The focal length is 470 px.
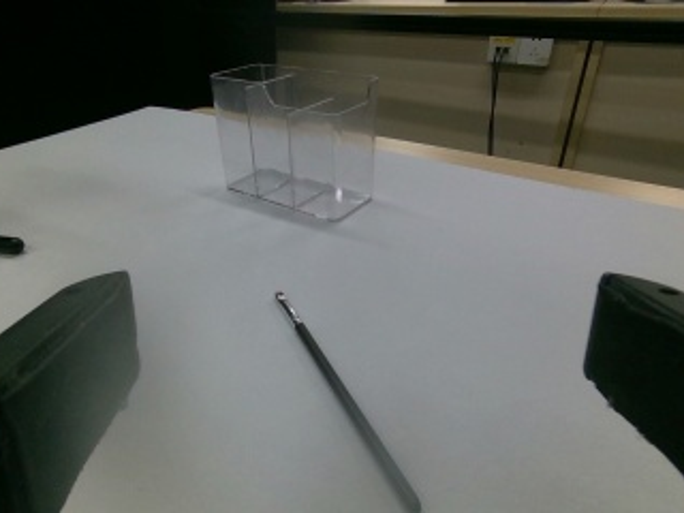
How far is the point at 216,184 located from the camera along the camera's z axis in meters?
0.43

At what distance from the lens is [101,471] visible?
18.2cm

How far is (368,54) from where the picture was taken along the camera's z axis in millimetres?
1552

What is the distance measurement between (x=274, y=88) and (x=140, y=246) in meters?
0.17

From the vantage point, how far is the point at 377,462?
18.8 cm

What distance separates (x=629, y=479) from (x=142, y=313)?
25.0cm

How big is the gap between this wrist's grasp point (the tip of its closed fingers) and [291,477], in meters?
0.11

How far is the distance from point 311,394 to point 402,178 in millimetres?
268

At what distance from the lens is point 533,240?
33.8cm

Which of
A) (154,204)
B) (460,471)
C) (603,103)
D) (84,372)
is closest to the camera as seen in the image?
(84,372)

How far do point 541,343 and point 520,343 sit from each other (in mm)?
11

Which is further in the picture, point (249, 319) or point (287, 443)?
point (249, 319)

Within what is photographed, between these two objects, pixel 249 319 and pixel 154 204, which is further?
pixel 154 204

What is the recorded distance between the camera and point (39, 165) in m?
0.48

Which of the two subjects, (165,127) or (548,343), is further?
(165,127)

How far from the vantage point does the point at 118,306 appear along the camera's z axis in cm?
7.9

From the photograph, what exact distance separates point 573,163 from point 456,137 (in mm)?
359

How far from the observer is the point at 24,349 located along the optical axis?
0.199ft

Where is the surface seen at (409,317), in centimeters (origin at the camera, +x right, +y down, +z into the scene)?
(3.8, 3.4, 26.5)

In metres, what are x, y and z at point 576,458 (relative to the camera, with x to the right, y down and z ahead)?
(0.093, 0.080, 0.189)

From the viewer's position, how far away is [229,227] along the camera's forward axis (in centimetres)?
35.8

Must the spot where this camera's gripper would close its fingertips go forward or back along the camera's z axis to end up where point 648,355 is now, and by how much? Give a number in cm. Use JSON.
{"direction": "back", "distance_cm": 4.0}

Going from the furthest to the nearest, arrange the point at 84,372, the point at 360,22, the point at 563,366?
the point at 360,22, the point at 563,366, the point at 84,372

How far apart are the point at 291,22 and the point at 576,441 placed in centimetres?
131.8

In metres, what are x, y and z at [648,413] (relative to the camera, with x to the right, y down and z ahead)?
(0.048, 0.025, 0.075)

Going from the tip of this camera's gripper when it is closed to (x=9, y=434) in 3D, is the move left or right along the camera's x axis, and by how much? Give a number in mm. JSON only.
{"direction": "left", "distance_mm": 43}

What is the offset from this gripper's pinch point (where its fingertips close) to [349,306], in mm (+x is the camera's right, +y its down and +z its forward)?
(1, 23, 161)
